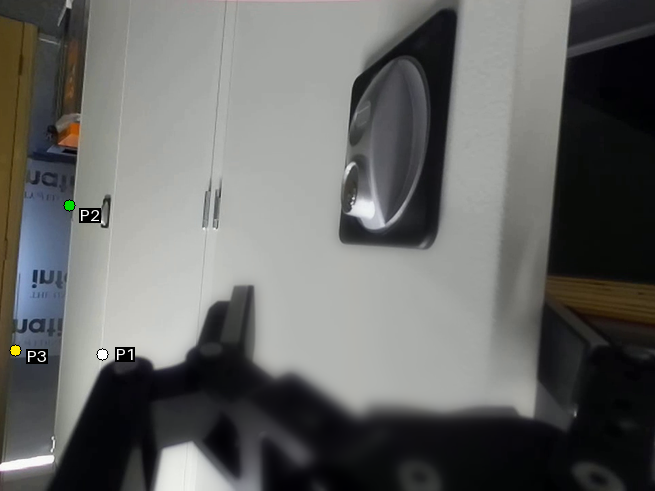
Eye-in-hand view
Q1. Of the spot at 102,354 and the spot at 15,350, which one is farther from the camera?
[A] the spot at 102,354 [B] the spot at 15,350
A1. [B]

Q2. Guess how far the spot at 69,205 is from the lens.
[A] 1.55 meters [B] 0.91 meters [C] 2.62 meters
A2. [C]

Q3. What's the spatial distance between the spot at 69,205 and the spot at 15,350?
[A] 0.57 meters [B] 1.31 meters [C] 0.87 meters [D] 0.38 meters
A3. [C]

